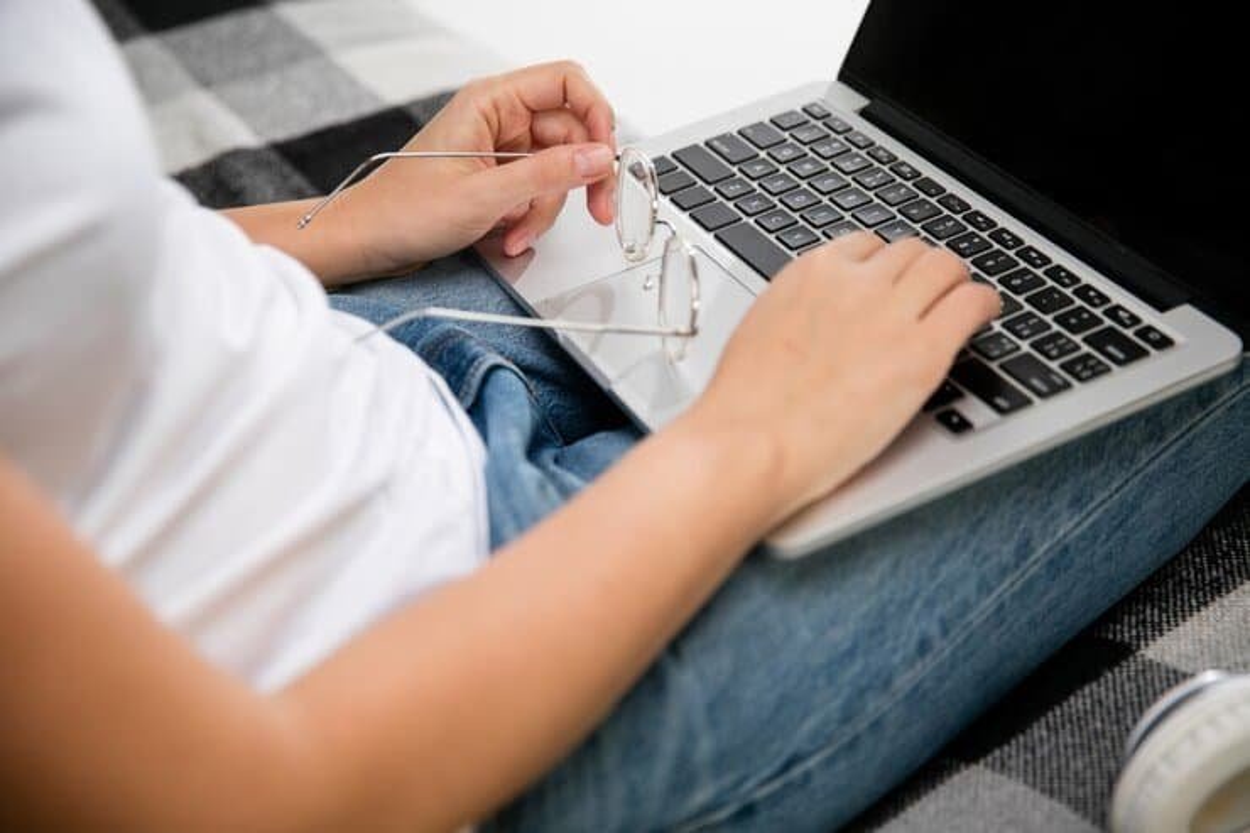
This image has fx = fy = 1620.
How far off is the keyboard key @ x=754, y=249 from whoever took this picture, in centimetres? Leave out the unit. 81
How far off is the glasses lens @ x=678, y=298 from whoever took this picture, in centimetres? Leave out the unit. 78
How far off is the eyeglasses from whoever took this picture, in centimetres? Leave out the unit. 81
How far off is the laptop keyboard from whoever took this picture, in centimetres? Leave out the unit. 83
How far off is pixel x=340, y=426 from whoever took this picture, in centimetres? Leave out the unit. 65
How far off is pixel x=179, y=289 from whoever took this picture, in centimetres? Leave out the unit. 61
